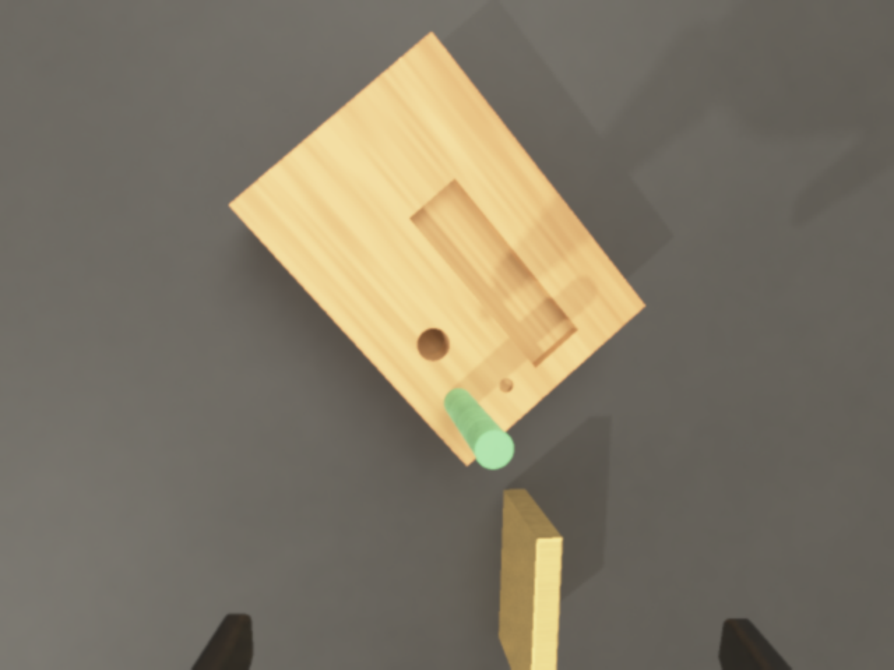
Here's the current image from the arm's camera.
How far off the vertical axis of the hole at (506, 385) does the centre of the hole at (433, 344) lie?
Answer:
3.1 cm.
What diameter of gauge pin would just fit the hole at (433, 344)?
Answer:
1.2 cm.
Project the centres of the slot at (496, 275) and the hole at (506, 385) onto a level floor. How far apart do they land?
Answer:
4.0 cm.
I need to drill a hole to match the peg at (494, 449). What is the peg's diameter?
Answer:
1.1 cm.
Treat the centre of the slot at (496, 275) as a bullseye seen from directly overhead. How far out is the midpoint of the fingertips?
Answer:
7.6 cm.
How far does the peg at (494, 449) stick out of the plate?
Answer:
5.7 cm.
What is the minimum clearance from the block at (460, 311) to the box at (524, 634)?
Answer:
3.5 cm.
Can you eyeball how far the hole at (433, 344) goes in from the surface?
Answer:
1.5 cm.
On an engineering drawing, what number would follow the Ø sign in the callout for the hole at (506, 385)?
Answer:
0.5 cm.
